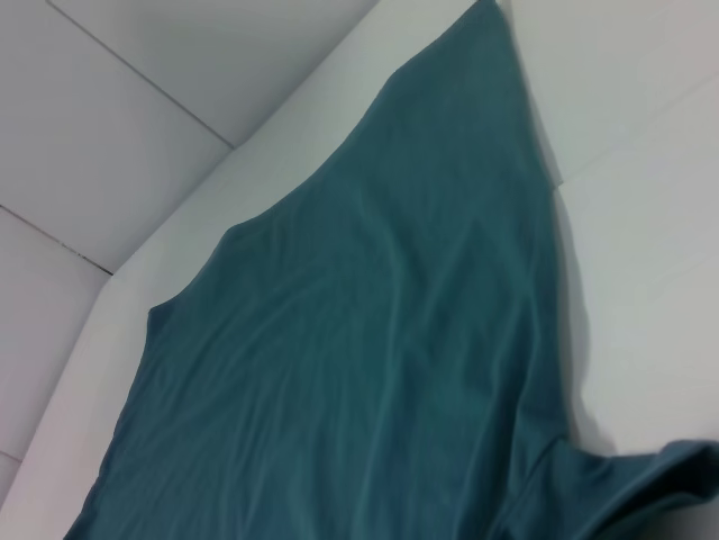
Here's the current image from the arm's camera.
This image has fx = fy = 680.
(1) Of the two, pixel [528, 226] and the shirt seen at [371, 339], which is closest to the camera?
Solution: pixel [528, 226]
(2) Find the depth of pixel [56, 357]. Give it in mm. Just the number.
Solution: 1096
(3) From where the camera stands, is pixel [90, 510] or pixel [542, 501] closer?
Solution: pixel [542, 501]
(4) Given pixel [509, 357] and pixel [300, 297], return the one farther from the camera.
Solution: pixel [300, 297]
